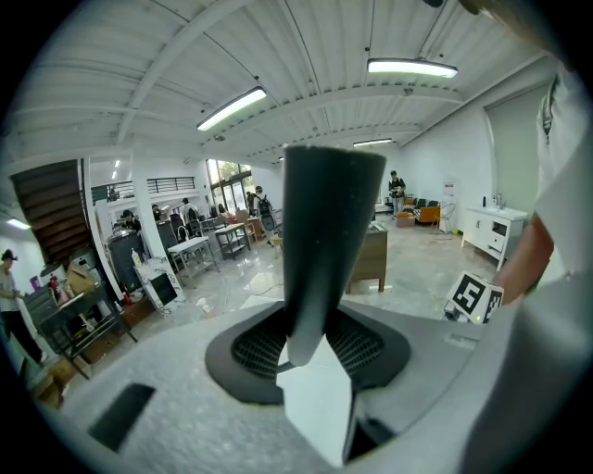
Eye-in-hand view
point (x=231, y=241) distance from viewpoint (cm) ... 340.3
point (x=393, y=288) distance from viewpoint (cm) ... 145.8
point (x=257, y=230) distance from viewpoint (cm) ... 454.4
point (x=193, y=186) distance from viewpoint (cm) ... 533.1
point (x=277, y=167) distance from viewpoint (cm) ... 494.9
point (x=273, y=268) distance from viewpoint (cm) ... 257.4
